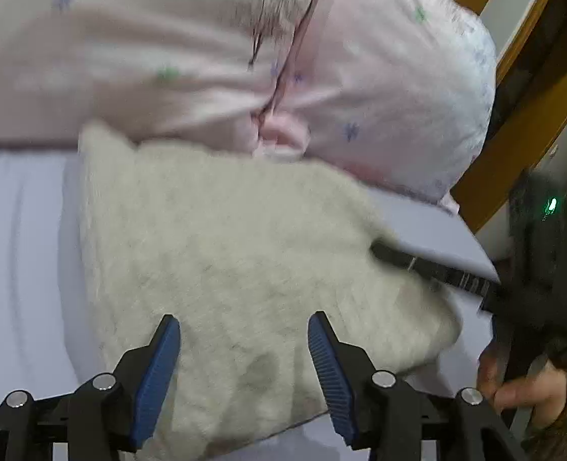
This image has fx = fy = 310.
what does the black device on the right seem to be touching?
the cream fabric item
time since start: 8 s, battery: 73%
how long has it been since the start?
8 s
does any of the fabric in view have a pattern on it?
yes, it does
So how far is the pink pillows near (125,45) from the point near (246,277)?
~0.198 metres.
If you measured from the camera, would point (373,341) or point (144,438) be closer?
Point (144,438).
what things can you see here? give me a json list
["cream fabric item", "floral cushions", "black gripper fingers", "black device on the right", "hand", "brown wooden surface", "pale fabric surface"]
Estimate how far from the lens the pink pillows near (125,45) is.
~0.187 metres.
